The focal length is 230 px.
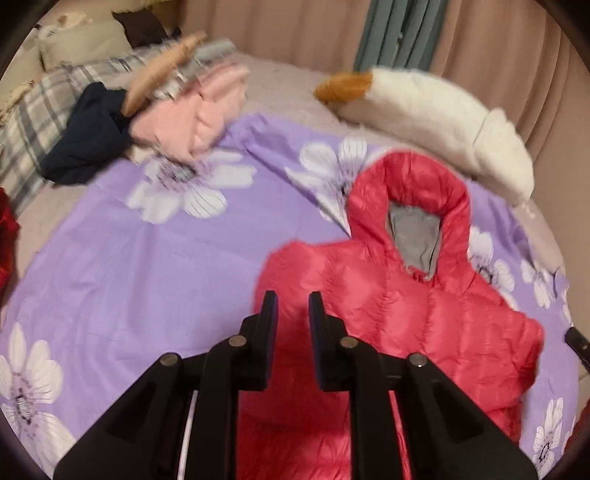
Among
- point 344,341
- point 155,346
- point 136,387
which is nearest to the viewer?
point 136,387

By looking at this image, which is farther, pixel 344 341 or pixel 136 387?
pixel 344 341

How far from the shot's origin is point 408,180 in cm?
33.2

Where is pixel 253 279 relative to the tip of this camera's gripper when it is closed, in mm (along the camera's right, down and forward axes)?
(-46, 7, 118)

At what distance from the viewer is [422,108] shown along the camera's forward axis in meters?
0.356

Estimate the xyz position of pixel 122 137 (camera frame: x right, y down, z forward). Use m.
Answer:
(-0.344, -0.208, 0.320)

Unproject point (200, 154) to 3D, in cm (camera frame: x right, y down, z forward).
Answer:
(-17.5, -16.3, 37.4)

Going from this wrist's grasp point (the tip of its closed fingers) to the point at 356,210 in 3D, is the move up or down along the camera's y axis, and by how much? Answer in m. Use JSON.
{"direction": "up", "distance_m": 0.079}

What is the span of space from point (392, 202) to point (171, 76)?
464 mm

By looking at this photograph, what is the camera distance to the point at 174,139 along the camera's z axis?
32.8 cm

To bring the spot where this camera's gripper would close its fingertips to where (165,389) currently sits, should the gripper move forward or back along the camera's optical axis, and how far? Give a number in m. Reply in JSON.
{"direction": "back", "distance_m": 0.080}

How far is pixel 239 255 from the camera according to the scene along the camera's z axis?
0.265 m

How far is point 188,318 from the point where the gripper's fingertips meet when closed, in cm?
13.9

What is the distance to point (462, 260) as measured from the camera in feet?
0.921

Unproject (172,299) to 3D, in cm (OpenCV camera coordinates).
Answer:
(-13.1, 6.1, 21.3)

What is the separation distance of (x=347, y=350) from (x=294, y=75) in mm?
957

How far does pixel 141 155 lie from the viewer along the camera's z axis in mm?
352

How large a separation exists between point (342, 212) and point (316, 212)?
37mm

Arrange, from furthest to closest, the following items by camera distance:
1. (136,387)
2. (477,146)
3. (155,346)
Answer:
1. (477,146)
2. (155,346)
3. (136,387)

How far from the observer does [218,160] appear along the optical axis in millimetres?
385

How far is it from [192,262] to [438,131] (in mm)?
502

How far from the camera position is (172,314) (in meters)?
0.203

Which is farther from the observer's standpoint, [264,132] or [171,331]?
[264,132]

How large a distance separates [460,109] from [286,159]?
0.404m

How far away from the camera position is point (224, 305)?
223 millimetres

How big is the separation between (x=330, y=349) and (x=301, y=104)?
0.562 meters

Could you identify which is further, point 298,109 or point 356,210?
point 298,109
